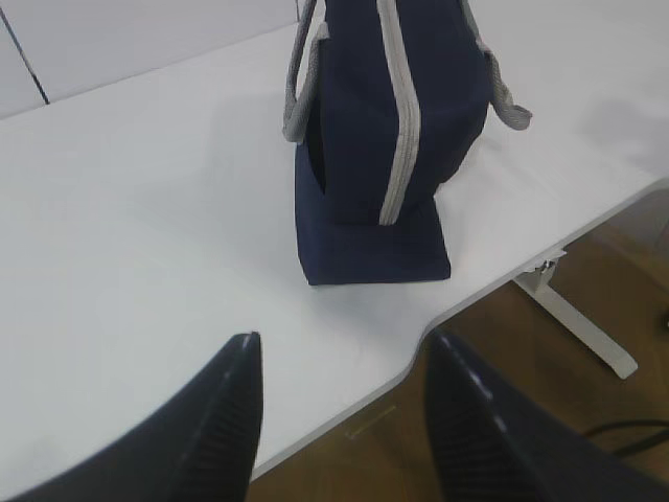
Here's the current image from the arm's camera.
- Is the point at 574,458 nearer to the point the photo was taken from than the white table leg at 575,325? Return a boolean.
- True
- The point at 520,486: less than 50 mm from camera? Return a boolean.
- False
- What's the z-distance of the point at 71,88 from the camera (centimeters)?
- The range from the camera to the point at 71,88 is 63.7 cm.
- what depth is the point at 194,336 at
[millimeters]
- From the lens, the point at 194,336 is about 414 mm away.
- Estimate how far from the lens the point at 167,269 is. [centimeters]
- In this image, the depth of the point at 167,269 is roughly 46.0 cm.
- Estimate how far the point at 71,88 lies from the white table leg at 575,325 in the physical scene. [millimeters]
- The Euclidean distance from the white table leg at 575,325 to the point at 71,88 measures 1138 mm.
